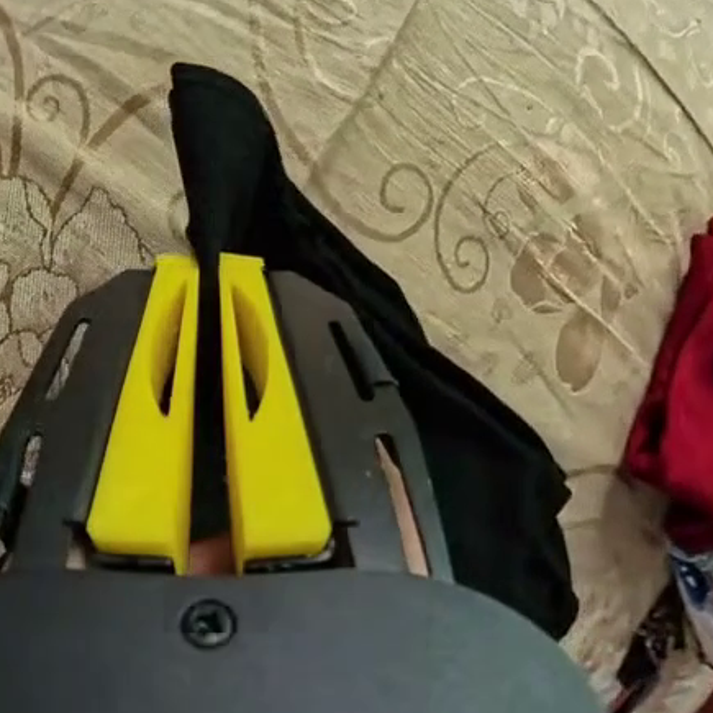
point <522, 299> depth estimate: 53.8cm
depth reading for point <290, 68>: 39.7cm
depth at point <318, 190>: 42.2cm
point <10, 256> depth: 31.4cm
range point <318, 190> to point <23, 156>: 28.4cm
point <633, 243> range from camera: 61.7cm
